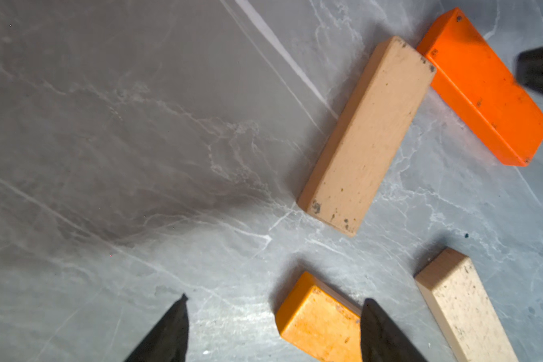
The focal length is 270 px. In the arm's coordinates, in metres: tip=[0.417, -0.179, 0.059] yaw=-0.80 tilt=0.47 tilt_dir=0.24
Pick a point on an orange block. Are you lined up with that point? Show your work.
Orange block: pixel (473, 82)
Where the gripper would land: (257, 264)
Offset right in the image ≈ 0.110 m
Offset up in the image ≈ 0.085 m
Image right, in the arm's axes = (cos(yaw), sin(yaw)) = (cos(-0.80), sin(-0.80)) = (0.697, -0.717)
Image up, in the arm's axes = (-sin(yaw), cos(yaw)) = (0.717, 0.697)
Move = offset right * image right + offset up * image up = 0.110 * (0.697, -0.717) + 0.085 * (0.717, 0.697) = (0.138, -0.020) m
New position = tip + move = (0.417, -0.179) + (0.138, -0.020) = (0.555, -0.199) m
Length of the move = sqrt(0.138^2 + (-0.020)^2) = 0.139 m
Lined up (within 0.02 m)? 0.139 >= 0.02, so no
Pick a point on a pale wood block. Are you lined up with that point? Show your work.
Pale wood block: pixel (398, 73)
Where the gripper would land: (257, 264)
Offset right in the image ≈ 0.067 m
Offset up in the image ≈ 0.087 m
Image right, in the arm's axes = (cos(yaw), sin(yaw)) = (cos(-0.80), sin(-0.80)) = (0.697, -0.717)
Image up, in the arm's axes = (-sin(yaw), cos(yaw)) = (0.717, 0.697)
Move = offset right * image right + offset up * image up = 0.067 * (0.697, -0.717) + 0.087 * (0.717, 0.697) = (0.109, 0.013) m
New position = tip + move = (0.417, -0.179) + (0.109, 0.013) = (0.526, -0.166) m
Length of the move = sqrt(0.109^2 + 0.013^2) = 0.110 m
Lined up (within 0.02 m)? 0.110 >= 0.02, so no
